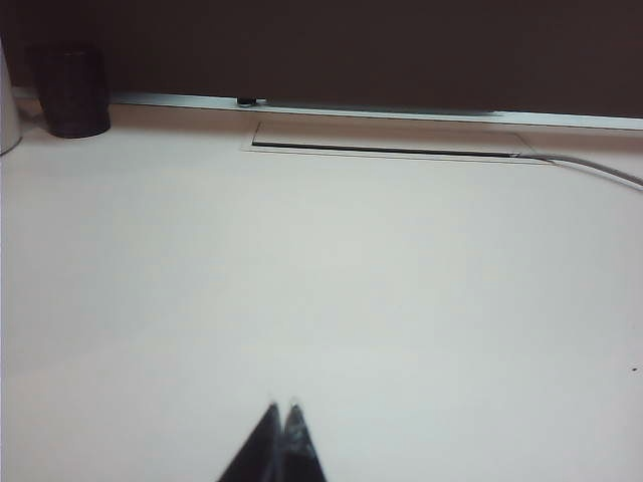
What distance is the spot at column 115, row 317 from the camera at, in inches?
12.3 in
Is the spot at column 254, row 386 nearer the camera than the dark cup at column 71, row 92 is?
Yep
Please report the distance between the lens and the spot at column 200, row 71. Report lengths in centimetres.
66.3 cm
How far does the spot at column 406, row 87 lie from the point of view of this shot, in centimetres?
67.1 cm
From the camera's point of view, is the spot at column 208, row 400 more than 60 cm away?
Nope
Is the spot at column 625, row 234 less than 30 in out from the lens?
Yep
